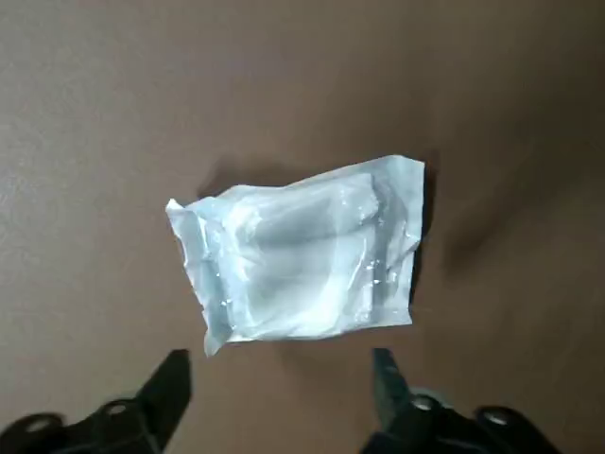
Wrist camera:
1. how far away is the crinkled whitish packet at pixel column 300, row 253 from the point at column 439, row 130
8.0 cm
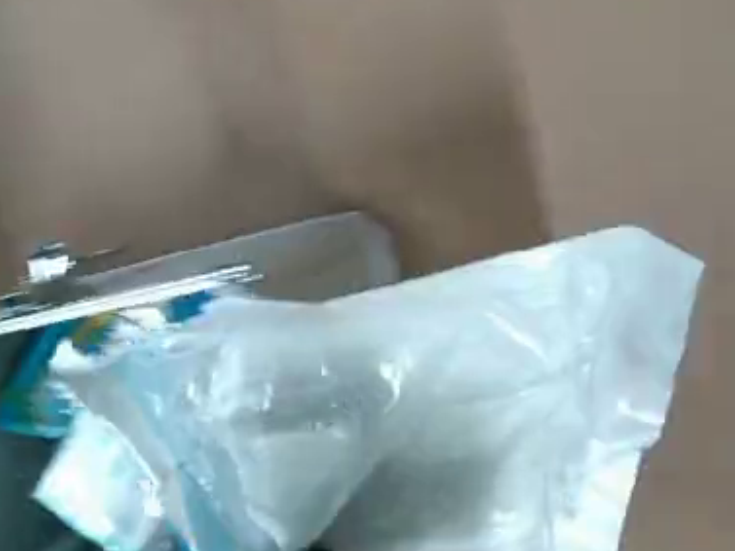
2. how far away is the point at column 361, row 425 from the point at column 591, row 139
21.8 cm
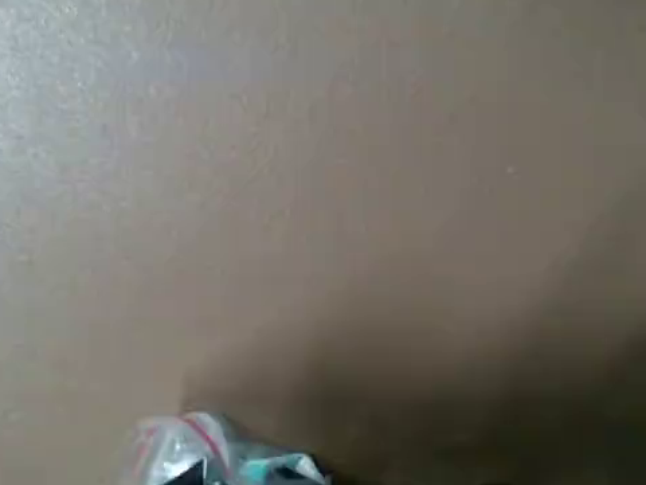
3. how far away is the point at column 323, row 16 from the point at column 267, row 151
2.4 cm
